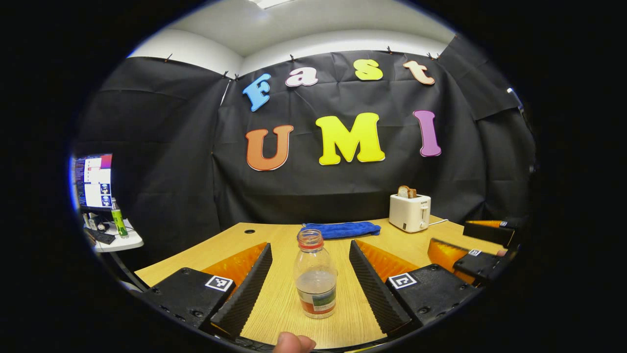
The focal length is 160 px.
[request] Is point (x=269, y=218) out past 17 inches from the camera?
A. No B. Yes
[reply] B.
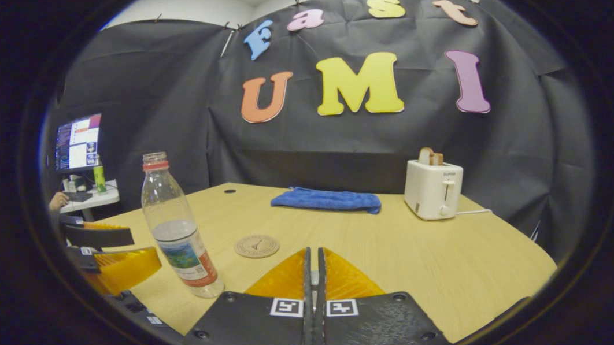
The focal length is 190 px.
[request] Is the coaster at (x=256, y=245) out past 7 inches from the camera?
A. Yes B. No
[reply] A.
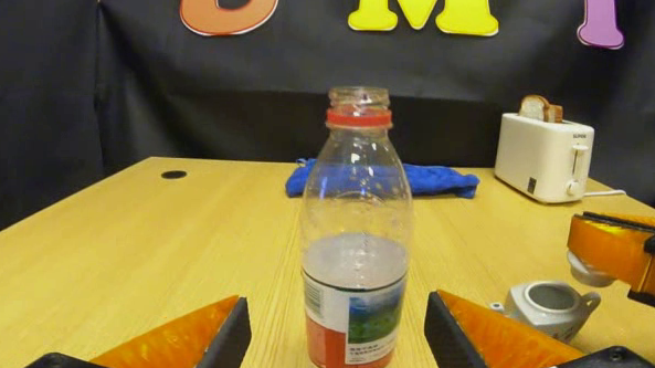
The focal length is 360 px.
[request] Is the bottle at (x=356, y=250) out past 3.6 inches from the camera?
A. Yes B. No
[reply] A.
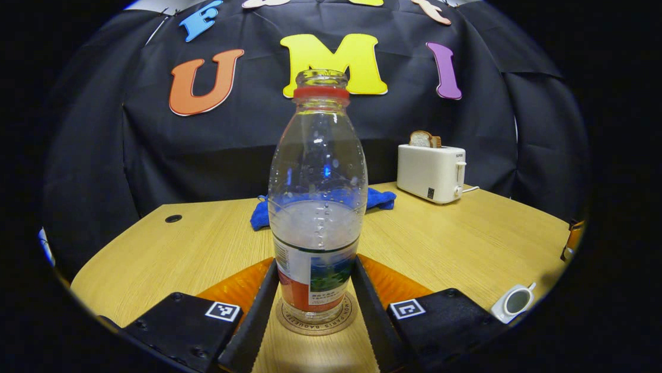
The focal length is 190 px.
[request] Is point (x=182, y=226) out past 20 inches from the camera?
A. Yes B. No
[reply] B.
